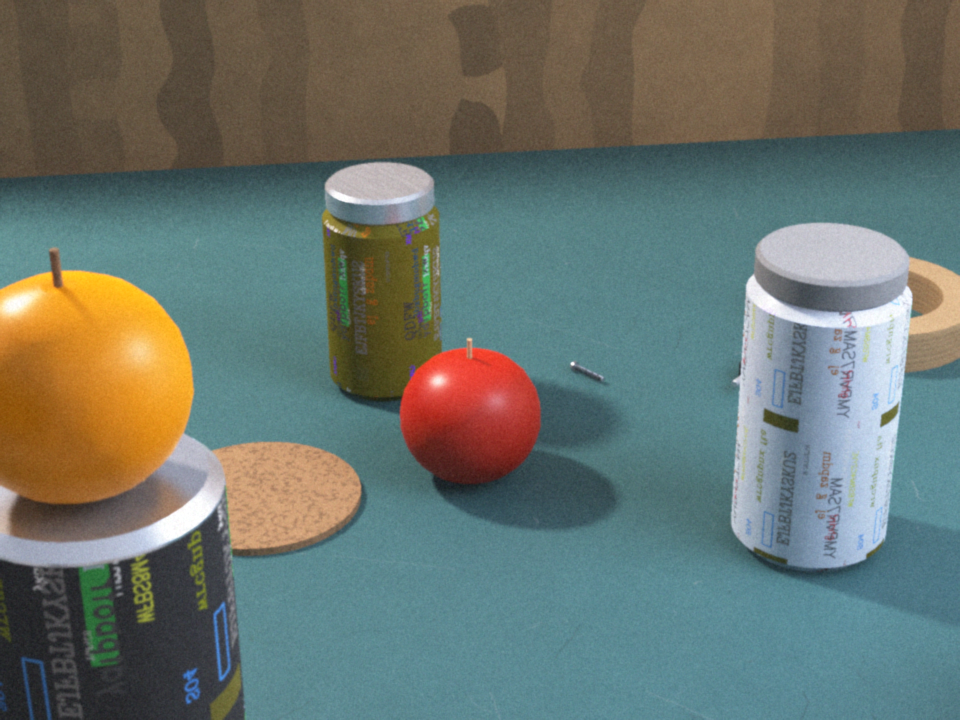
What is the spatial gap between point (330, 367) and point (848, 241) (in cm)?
32.0

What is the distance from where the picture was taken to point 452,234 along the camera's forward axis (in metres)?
1.195

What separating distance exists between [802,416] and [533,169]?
539 millimetres

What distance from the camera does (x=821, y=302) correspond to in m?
0.773

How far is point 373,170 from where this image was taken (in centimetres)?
97.0

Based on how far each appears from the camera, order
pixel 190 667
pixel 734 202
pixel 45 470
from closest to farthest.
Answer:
pixel 45 470, pixel 190 667, pixel 734 202

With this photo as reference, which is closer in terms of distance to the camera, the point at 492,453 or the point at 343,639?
the point at 343,639

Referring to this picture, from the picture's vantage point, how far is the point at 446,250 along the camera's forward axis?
46.14 inches

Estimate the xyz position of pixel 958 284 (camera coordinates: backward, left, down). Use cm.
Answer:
(-106.2, -28.3, -4.5)

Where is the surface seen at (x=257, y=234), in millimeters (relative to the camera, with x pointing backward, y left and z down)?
(-1198, 148, -84)

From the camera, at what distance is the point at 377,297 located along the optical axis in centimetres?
95.4

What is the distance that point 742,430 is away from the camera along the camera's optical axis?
0.830m

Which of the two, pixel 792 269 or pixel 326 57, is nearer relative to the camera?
pixel 792 269

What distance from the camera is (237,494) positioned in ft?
2.940

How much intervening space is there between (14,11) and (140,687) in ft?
2.809

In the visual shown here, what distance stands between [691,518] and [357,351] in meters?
0.210

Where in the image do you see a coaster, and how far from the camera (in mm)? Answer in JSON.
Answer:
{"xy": [285, 496], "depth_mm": 894}

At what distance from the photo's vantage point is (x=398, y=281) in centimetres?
95.1
